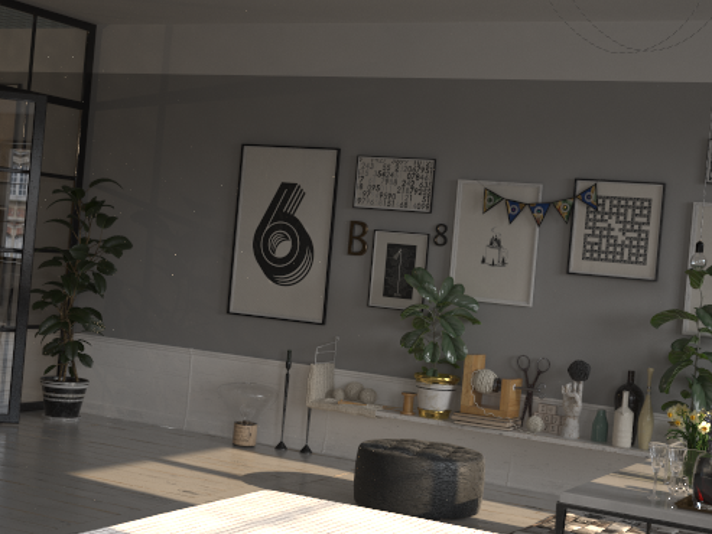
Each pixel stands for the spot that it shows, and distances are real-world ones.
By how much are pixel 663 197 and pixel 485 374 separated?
5.10 feet

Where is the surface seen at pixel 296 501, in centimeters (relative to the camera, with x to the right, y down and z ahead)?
(-15, 59, 321)

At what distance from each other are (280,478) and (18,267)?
2545 mm

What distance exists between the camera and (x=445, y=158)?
851cm

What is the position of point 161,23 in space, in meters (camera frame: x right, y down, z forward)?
(-1.47, -1.84, 9.63)

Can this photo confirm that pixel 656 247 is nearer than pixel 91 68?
Yes

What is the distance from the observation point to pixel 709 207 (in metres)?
7.65

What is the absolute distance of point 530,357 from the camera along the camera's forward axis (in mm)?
8184

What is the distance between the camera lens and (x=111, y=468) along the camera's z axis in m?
7.65

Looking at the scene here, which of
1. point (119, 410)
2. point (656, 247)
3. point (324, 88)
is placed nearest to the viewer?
point (656, 247)

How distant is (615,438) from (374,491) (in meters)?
1.59

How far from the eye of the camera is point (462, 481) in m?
6.94

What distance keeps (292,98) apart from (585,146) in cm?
221

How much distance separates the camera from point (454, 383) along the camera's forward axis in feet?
26.9

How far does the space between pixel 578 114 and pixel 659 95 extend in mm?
524

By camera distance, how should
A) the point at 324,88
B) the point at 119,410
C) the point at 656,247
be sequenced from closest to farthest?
the point at 656,247, the point at 324,88, the point at 119,410

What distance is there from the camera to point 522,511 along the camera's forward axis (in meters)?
7.40

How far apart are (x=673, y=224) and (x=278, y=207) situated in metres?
2.82

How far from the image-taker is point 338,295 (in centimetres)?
886

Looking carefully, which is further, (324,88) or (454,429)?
(324,88)

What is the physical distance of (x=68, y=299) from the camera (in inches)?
392

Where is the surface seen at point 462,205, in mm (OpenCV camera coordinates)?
(705, -405, 8414)
